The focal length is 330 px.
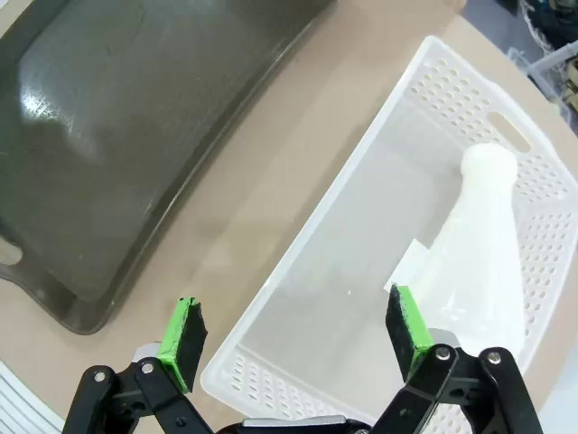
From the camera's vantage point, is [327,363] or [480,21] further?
[480,21]

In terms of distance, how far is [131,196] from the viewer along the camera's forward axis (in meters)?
0.232

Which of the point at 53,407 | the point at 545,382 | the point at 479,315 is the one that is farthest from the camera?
the point at 545,382

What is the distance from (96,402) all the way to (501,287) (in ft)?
0.774

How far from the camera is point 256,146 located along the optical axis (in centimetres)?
25.2

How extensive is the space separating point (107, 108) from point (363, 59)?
0.231 meters

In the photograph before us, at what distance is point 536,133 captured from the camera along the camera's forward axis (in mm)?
210

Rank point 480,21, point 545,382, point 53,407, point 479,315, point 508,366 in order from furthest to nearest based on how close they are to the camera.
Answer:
1. point 480,21
2. point 545,382
3. point 53,407
4. point 479,315
5. point 508,366

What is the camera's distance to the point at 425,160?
269 millimetres

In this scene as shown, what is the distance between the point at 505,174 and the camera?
22.1 centimetres

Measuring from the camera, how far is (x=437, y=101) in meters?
0.253

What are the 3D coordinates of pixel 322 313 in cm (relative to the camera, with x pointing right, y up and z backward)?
(2.6, -6.7, -24.7)

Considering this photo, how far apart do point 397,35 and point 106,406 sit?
0.355 metres

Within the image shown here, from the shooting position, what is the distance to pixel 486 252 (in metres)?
0.199

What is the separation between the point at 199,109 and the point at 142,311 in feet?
0.539

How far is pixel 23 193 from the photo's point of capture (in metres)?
0.219

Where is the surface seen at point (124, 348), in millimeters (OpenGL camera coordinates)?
(-132, -97, -225)

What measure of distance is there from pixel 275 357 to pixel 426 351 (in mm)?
169

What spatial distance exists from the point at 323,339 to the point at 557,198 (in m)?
0.260

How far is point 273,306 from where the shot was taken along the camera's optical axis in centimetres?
24.3

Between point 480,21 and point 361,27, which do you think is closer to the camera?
point 361,27

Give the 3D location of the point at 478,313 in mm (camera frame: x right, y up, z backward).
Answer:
(125, -58, -188)

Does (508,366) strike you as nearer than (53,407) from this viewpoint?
Yes
